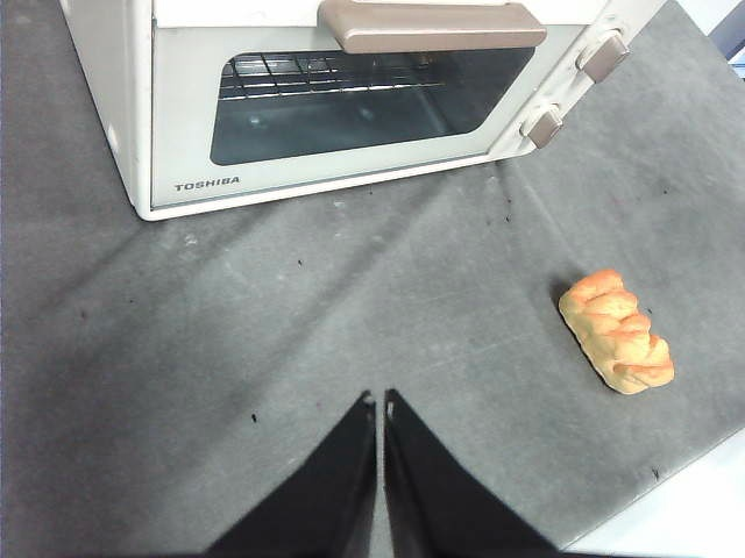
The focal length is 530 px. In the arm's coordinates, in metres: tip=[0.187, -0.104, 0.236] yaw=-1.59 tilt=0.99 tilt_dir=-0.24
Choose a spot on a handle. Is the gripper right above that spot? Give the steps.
Handle: pixel (368, 28)
Spot straight below the gripper: (261, 531)
Offset right in the picture ≈ -0.001 m
Offset up in the picture ≈ 0.181 m
Picture right, in the arm's axes = (cos(yaw), sin(yaw)) = (cos(-1.59), sin(-1.59)) = (-0.019, -1.000)
Picture up, in the arm's axes = (-sin(yaw), cos(yaw)) = (1.000, -0.019)
Move = offset right * picture right + offset up * picture up = -0.001 * (-0.019, -1.000) + 0.181 * (1.000, -0.019) = (0.181, -0.002) m
Goal = tip + move = (0.187, -0.104) + (0.181, -0.002) = (0.368, -0.106) m
Length of the move = sqrt(0.181^2 + (-0.002)^2) = 0.181 m
Lined up (within 0.02 m)? 0.181 >= 0.02, so no
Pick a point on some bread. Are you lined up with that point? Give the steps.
Bread: pixel (630, 357)
Spot straight below the gripper: (261, 531)
Offset right in the picture ≈ 0.267 m
Offset up in the picture ≈ 0.134 m
Picture right, in the arm's axes = (cos(yaw), sin(yaw)) = (cos(-1.59), sin(-1.59)) = (-0.019, -1.000)
Picture up, in the arm's axes = (-sin(yaw), cos(yaw)) = (1.000, -0.019)
Move = offset right * picture right + offset up * picture up = 0.267 * (-0.019, -1.000) + 0.134 * (1.000, -0.019) = (0.129, -0.270) m
Goal = tip + move = (0.187, -0.104) + (0.129, -0.270) = (0.316, -0.374) m
Length of the move = sqrt(0.129^2 + (-0.270)^2) = 0.299 m
Lined up (within 0.02 m)? 0.299 >= 0.02, so no
